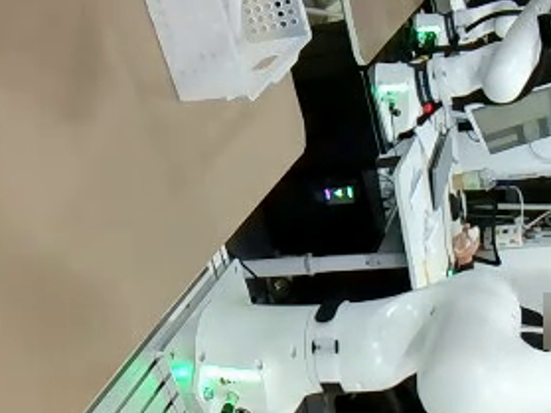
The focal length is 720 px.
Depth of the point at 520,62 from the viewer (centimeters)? 168.7 cm.
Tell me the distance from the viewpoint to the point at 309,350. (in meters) 0.825 m.
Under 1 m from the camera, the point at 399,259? Nope.
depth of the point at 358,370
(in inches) 32.2 in.
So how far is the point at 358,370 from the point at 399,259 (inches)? 48.5 in.
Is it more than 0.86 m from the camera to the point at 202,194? Nope.
